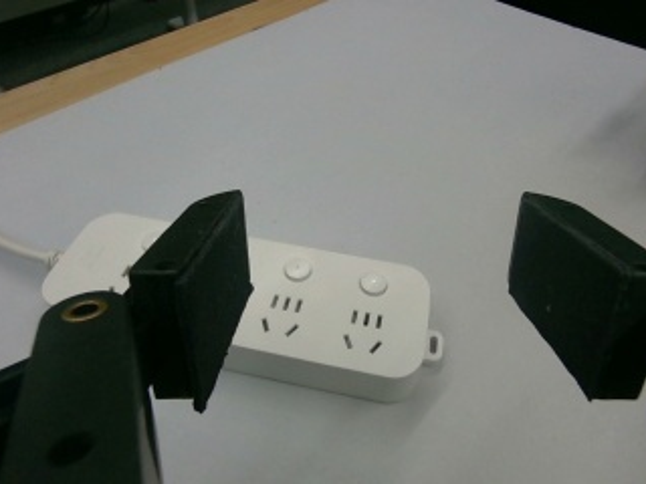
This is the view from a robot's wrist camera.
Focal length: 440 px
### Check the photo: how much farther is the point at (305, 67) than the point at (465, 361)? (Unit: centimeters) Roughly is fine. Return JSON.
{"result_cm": 21}

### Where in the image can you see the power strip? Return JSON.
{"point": [326, 319]}

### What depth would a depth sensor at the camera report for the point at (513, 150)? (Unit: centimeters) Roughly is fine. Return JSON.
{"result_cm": 36}

